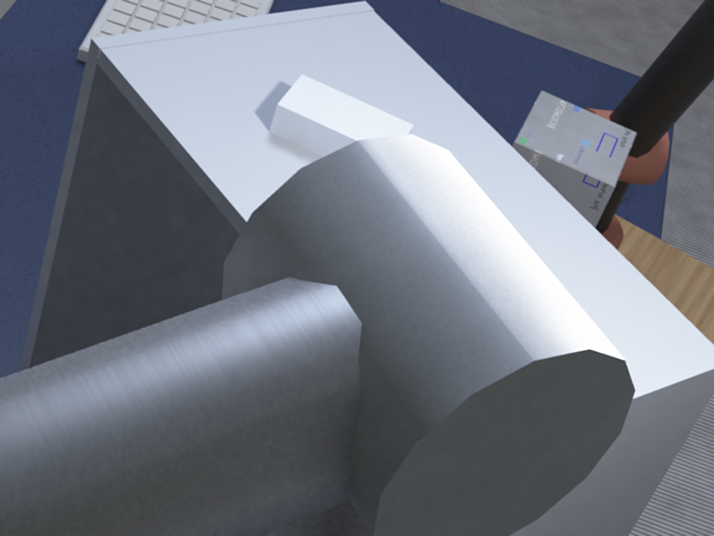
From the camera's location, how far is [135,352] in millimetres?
344

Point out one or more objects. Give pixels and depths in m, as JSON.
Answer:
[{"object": "block", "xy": [329, 118], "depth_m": 0.839}]

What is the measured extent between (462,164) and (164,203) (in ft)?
0.662

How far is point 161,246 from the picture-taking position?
1.003 metres

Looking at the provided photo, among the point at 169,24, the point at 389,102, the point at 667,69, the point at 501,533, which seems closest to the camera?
the point at 501,533

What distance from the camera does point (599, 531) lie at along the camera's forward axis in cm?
86.1

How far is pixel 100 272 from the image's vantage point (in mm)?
985

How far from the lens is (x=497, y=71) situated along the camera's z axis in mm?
1491

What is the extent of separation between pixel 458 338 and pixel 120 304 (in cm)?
69.6

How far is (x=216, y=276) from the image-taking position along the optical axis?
3.475 ft

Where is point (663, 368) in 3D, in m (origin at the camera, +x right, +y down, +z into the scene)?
(0.149, 0.049, 0.791)

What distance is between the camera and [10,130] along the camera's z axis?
122.0 centimetres

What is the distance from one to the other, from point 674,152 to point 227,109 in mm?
2551

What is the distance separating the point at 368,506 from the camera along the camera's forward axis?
1.153ft

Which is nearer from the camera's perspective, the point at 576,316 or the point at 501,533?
the point at 576,316

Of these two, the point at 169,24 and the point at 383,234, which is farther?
the point at 169,24

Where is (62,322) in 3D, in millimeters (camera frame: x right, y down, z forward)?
(-181, 34, 996)

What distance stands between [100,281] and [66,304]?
2.5 centimetres
